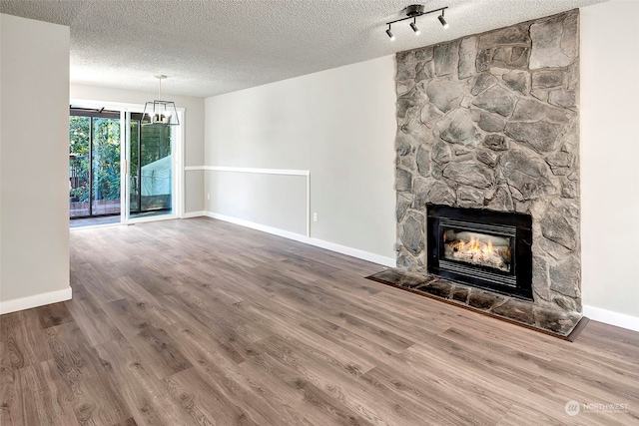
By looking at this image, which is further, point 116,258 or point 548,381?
point 116,258

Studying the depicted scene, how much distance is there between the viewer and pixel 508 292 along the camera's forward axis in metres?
3.38

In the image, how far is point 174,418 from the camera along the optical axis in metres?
1.78

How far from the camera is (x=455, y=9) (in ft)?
9.55

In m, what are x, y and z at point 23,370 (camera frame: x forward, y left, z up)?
(2.18, 1.72, -0.92)

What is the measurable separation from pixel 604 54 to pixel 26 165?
4.60 metres

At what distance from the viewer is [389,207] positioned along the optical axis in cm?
432

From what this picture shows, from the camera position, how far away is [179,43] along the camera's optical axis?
3.80 meters

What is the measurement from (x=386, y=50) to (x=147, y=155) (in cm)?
520

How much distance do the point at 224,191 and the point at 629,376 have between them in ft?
21.2

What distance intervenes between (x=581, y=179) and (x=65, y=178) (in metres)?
4.27

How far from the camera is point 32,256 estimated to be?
10.3 feet

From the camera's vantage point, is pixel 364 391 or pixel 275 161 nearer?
pixel 364 391

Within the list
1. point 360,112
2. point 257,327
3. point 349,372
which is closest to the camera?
point 349,372

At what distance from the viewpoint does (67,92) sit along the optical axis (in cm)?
322

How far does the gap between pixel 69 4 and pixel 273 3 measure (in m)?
1.53

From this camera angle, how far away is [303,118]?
537 cm

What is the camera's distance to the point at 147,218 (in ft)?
23.7

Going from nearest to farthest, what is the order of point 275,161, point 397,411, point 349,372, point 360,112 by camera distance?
1. point 397,411
2. point 349,372
3. point 360,112
4. point 275,161

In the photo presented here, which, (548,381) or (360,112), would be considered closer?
(548,381)

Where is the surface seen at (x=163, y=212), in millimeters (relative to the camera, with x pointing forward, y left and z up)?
(7520, 3130, 20)

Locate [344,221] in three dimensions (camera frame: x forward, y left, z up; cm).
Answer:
(486, -33, -12)

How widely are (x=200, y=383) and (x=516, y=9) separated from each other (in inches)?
135
